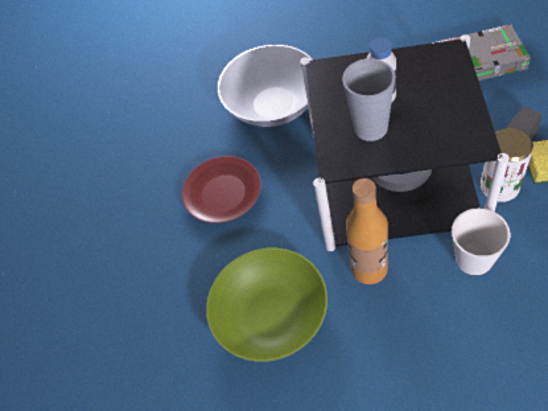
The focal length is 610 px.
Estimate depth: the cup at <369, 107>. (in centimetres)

approx. 80.2cm

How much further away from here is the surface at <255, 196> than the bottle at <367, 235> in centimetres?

approx. 22.9cm

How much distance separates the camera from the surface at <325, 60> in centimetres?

approx. 97.4cm

